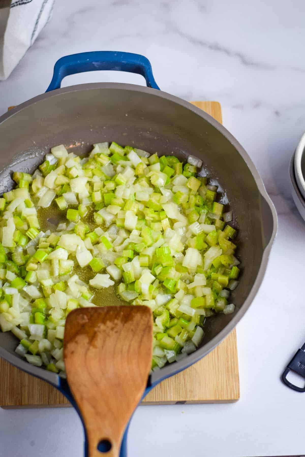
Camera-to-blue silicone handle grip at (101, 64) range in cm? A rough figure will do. 67
